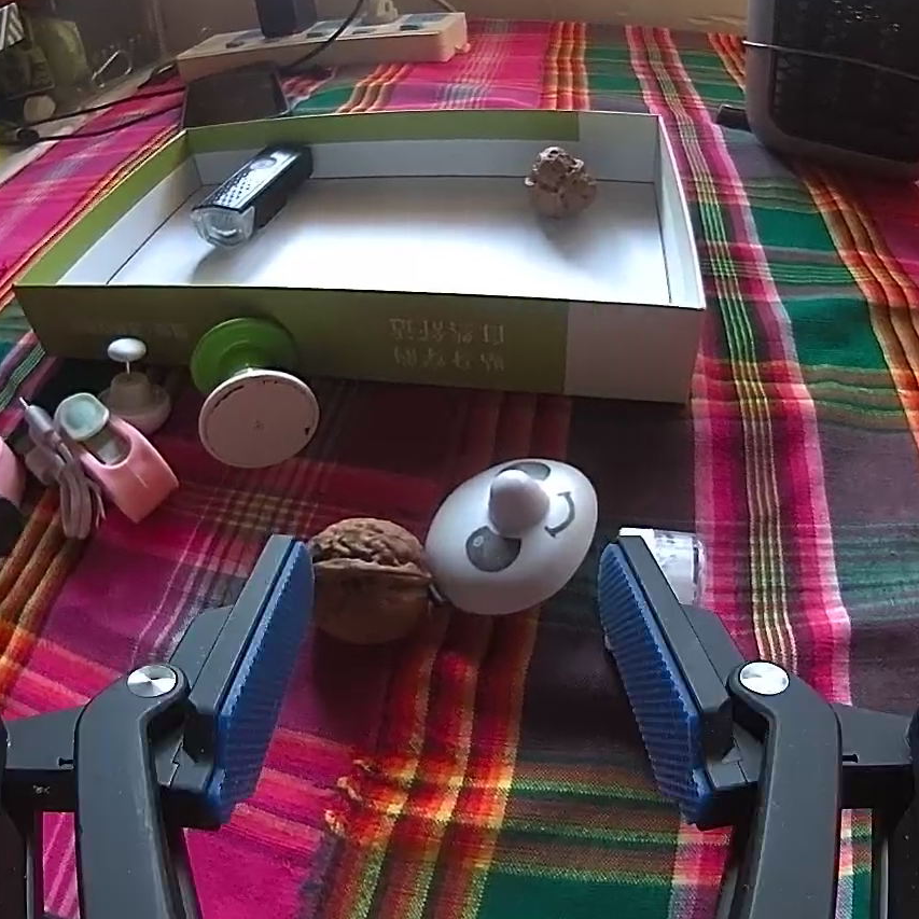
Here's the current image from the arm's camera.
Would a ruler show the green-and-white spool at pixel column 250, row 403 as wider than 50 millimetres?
no
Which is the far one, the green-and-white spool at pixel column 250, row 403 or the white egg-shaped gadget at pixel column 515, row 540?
the green-and-white spool
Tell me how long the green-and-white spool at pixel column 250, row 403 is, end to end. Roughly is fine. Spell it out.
forty-four millimetres
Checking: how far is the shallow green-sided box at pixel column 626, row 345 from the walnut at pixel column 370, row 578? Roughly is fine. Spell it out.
ninety-five millimetres
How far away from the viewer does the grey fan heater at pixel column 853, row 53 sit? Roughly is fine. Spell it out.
two hundred fifty-one millimetres
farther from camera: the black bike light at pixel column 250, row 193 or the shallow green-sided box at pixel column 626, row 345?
the black bike light
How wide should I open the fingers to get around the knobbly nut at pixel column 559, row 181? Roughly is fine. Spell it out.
twenty-seven millimetres
